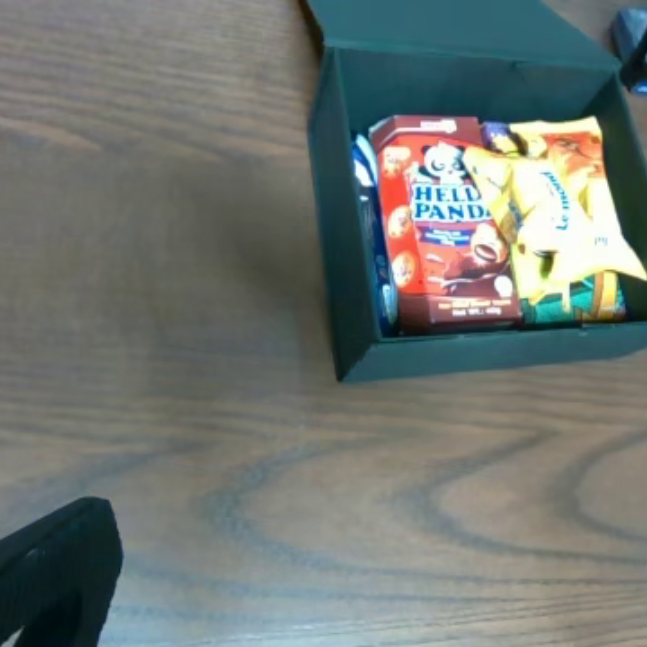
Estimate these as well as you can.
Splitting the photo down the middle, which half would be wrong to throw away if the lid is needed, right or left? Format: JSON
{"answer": "right"}
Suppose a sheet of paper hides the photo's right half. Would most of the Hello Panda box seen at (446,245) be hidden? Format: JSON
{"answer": "yes"}
